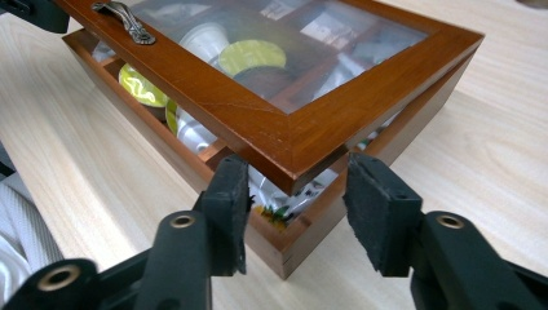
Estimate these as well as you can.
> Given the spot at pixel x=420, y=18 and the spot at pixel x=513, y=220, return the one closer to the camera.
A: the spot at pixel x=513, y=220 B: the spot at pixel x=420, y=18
A
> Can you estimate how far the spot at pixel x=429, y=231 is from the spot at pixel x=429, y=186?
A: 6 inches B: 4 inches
A
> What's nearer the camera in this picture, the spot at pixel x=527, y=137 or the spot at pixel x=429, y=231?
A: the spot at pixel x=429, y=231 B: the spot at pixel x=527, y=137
A
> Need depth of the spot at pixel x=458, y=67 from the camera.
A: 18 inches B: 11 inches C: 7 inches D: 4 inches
C
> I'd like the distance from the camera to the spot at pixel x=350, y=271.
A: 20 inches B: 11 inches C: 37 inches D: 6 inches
D
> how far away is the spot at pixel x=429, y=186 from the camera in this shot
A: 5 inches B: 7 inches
B
